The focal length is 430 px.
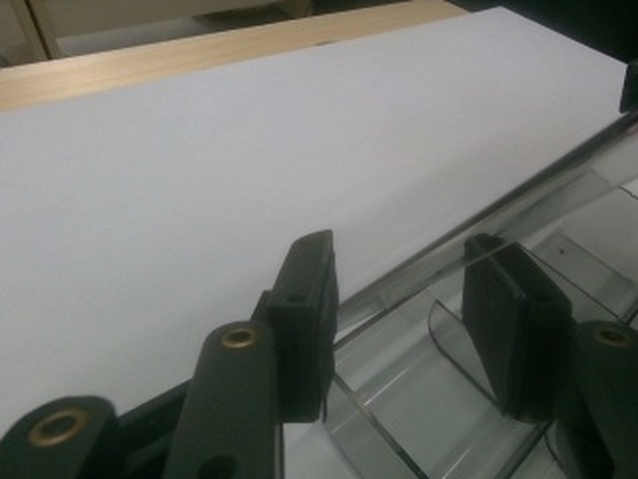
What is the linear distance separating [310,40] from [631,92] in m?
0.333

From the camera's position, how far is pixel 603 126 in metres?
0.340

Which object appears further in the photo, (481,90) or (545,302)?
(481,90)

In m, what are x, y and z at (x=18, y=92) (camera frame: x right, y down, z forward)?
(-0.218, -0.107, 0.337)

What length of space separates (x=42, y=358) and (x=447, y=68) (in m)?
0.362

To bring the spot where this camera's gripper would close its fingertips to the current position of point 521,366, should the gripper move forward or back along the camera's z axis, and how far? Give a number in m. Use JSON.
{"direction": "back", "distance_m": 0.050}

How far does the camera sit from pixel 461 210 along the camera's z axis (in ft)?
0.832

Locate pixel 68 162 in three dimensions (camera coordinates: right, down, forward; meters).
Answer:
(-0.138, -0.043, 0.253)

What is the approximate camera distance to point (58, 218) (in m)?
0.225

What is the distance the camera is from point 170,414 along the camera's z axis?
7.1 centimetres

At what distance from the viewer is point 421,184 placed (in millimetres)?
267

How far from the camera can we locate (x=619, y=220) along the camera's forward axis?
21.1 centimetres

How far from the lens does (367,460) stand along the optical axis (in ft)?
0.488

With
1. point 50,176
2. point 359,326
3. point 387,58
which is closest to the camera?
point 359,326

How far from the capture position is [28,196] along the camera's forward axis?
233 millimetres

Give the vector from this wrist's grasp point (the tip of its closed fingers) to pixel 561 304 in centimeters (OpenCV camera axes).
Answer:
(1.5, 0.2, -5.2)

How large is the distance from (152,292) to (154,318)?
14 mm

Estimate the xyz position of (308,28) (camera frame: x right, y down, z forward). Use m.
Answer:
(-0.011, -0.227, 0.468)

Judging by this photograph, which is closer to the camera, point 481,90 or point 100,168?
point 100,168

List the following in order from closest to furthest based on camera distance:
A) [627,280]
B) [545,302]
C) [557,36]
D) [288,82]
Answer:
1. [545,302]
2. [627,280]
3. [288,82]
4. [557,36]

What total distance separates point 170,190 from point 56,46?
131.1cm

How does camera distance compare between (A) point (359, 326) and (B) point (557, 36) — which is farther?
(B) point (557, 36)

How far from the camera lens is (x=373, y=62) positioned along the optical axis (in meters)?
0.372

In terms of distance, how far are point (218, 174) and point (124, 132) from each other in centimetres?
6.9

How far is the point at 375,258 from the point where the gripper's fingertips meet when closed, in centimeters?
11.1

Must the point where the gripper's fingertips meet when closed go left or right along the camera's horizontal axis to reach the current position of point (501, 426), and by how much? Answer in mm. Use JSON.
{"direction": "right", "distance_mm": 52}

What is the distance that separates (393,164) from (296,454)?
184 mm
